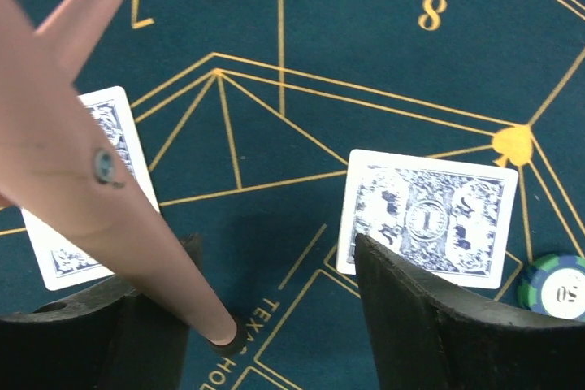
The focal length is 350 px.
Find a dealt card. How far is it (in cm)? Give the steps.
Position in the image: (431, 205)
Opposite edges: (343, 210), (508, 230)
Size in the image = sqrt((508 - 343)^2 + (230 - 210)^2) = 166 px
Real size: about 8.8 cm
Distance from the camera = focal length * real size / size in the image = 350 * 8.8 / 166 = 18.6 cm
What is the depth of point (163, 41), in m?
0.171
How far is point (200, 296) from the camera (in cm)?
10.7
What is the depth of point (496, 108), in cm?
17.8
